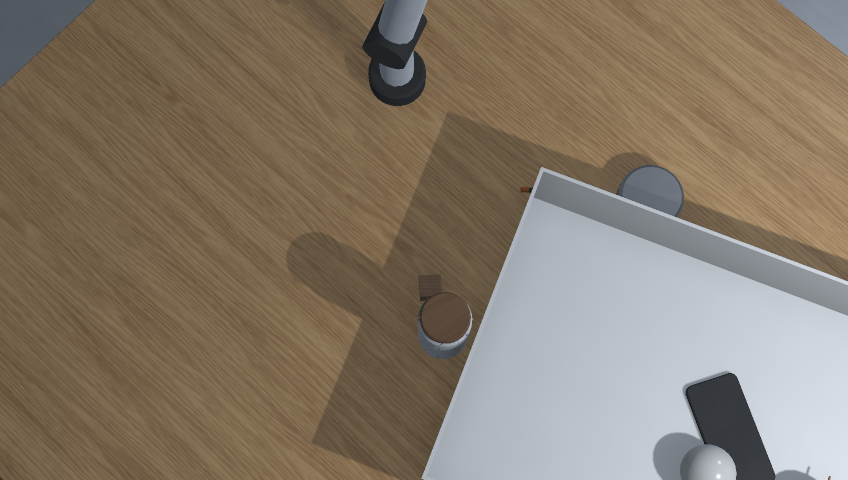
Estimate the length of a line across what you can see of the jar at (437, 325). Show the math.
Real span ≈ 6.1 cm
Edge pixels: (418, 325), (471, 325)
Span in the image = 471 - 418 = 53 px
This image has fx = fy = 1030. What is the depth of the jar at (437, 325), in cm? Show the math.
Depth = focal length * real span / span in the image = 1030 * 6.1 / 53 = 118.5 cm
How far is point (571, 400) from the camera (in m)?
1.314
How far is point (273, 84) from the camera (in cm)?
141.6
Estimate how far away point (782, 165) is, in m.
1.391
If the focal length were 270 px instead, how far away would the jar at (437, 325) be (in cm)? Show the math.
Depth = focal length * real span / span in the image = 270 * 6.1 / 53 = 31.1 cm
